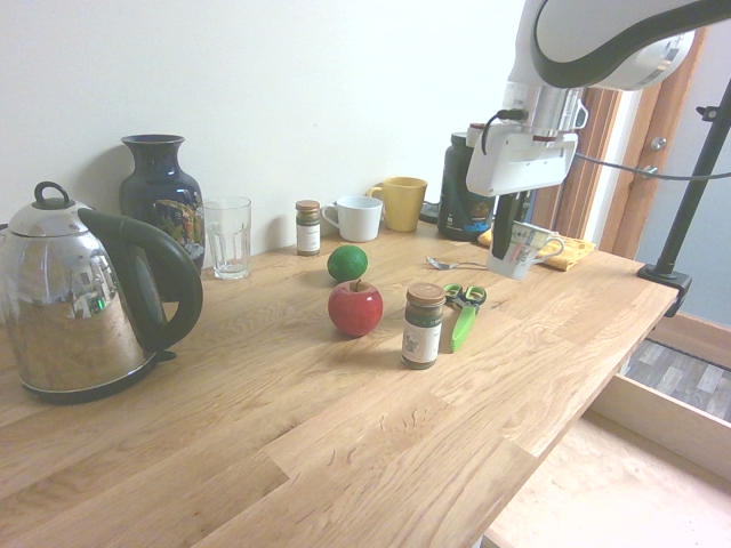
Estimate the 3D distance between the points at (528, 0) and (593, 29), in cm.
16.8
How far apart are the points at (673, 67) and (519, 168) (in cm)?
17.6
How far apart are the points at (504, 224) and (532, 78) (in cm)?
18.5
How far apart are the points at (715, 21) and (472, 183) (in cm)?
25.5
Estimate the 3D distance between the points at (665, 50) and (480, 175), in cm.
20.5
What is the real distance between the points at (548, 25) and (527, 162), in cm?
18.2
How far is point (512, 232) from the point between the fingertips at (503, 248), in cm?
3.1
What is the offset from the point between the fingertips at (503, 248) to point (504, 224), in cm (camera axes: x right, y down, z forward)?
-0.7, -3.1, -2.7
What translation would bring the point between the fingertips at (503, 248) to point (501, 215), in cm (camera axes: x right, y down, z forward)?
-1.1, -4.3, -3.0
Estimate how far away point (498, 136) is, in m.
0.507
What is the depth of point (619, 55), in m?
0.379
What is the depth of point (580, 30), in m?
0.383
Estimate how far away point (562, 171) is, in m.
0.629
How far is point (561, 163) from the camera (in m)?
0.618
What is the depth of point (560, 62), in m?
0.405
